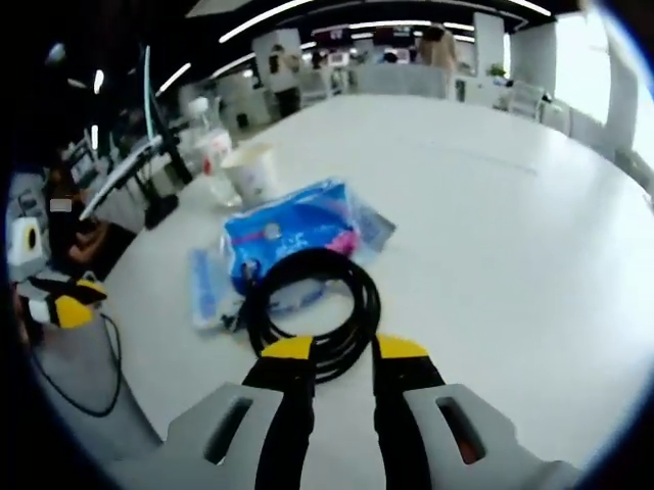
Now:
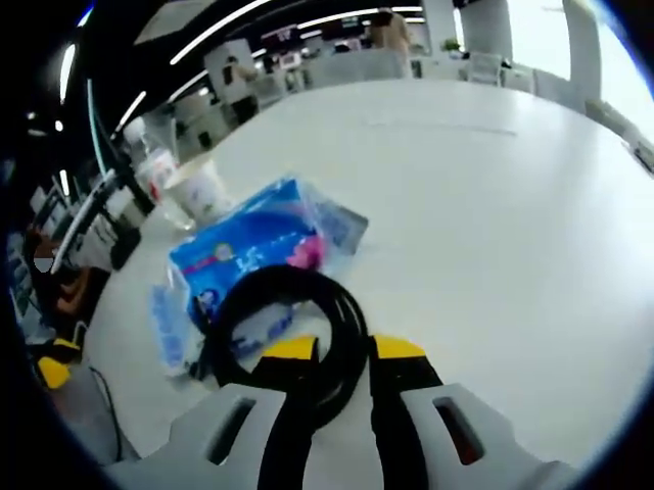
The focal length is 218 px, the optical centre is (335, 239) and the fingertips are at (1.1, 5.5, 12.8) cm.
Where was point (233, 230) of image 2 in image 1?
[283, 214]
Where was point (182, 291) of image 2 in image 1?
[228, 256]
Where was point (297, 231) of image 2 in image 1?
[337, 225]
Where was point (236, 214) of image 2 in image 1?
[286, 202]
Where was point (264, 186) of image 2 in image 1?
[311, 182]
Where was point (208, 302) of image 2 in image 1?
[253, 269]
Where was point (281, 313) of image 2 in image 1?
[315, 287]
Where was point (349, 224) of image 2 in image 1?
[380, 227]
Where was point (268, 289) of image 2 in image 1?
[308, 266]
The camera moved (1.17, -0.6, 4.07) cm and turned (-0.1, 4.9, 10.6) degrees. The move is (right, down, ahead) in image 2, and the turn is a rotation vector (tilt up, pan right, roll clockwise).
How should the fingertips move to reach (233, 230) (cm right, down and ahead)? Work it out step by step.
Same point in image 1: (283, 214)
Lens distortion: too large to triangulate
Estimated depth: about 16.7 cm
Right of the camera: about -8.5 cm
Down from the camera: about -0.8 cm
Offset = (right, down, depth) - fingertips = (-8.5, -0.8, 16.7) - (1.1, 5.5, 12.8) = (-9.6, -6.3, 3.9) cm
Is that point where the fingertips would close? no
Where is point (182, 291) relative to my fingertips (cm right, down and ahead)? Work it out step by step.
Same point in image 1: (228, 256)
Lens distortion: too large to triangulate
Estimated depth: about 16.8 cm
Right of the camera: about -14.9 cm
Down from the camera: about 5.0 cm
Offset = (right, down, depth) - fingertips = (-14.9, 5.0, 16.8) - (1.1, 5.5, 12.8) = (-16.0, -0.5, 4.0) cm
Is that point where the fingertips would close? no
